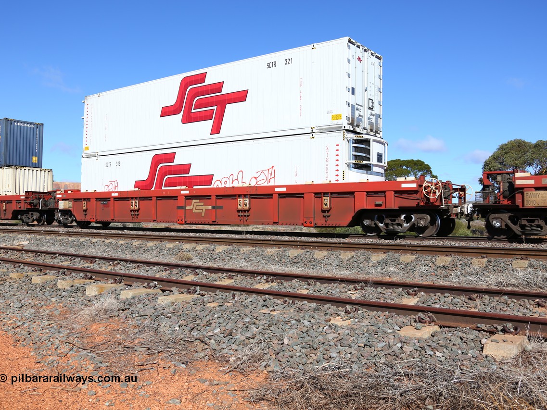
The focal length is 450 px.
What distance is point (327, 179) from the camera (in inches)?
515

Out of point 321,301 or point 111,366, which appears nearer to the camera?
point 111,366

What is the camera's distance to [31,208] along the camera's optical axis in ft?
73.2

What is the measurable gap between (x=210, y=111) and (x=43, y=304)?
35.2 feet

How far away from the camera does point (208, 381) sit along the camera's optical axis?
3.61m

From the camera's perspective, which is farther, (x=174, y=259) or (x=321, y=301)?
(x=174, y=259)

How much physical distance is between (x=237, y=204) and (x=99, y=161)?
8170 mm

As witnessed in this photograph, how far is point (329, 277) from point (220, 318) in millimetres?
2623

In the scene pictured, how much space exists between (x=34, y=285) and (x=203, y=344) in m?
4.51

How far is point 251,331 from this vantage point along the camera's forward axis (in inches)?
181

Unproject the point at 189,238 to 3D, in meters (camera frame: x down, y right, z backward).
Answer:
(0.97, -2.45, -13.18)

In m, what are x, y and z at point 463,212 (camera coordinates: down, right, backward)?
(0.20, 5.15, -12.06)

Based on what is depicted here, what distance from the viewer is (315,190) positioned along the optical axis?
12911 millimetres

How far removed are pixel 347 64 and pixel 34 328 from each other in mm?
10718

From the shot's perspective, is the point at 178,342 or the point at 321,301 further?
the point at 321,301

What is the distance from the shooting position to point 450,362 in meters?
3.61

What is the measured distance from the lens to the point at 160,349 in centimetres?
421

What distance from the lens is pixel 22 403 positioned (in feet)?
10.8

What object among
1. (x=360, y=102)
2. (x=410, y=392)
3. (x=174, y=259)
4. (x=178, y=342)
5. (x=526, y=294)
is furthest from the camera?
(x=360, y=102)

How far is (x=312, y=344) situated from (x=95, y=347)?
2.11 metres

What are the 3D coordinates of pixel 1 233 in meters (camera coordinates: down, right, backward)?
(1.15, -10.82, -17.98)

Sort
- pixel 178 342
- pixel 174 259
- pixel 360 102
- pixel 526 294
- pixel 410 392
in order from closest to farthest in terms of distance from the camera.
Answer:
pixel 410 392
pixel 178 342
pixel 526 294
pixel 174 259
pixel 360 102

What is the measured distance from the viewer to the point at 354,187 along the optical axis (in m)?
12.3
